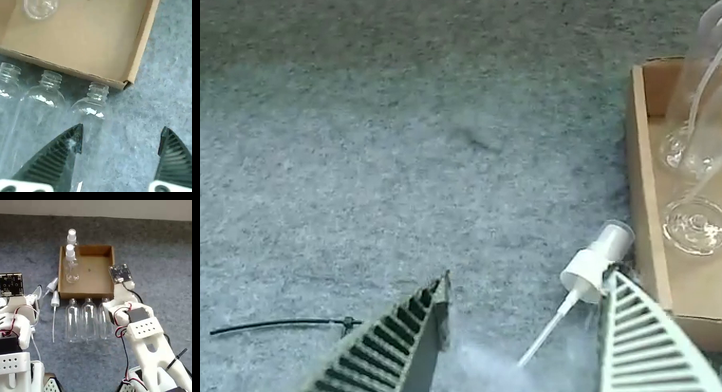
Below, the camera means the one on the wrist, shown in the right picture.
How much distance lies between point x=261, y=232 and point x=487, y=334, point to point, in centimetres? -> Roughly 15.3 cm
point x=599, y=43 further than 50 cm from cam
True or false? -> False
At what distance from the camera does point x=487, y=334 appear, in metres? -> Roughly 0.236 m
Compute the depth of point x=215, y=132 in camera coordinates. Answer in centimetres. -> Roughly 34.8 cm
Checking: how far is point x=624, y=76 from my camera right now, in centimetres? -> Roughly 32.8 cm
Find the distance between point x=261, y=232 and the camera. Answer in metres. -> Roughly 0.291 m
